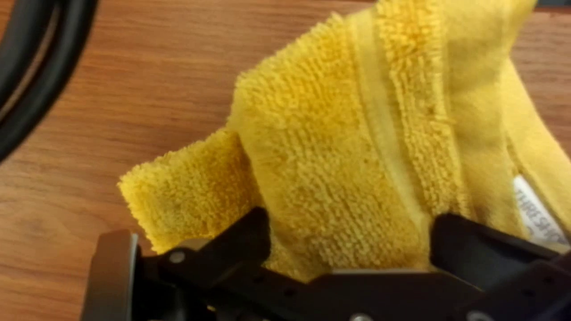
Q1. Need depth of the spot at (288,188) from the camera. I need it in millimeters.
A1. 123 mm.

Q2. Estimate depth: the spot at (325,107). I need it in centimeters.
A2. 11.9 cm.

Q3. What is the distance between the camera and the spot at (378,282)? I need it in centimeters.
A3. 8.7 cm.

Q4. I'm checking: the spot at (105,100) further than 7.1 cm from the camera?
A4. Yes.

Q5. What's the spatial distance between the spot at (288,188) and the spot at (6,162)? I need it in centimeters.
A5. 15.1 cm.

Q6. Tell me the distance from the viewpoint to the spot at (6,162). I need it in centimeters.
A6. 16.7 cm.

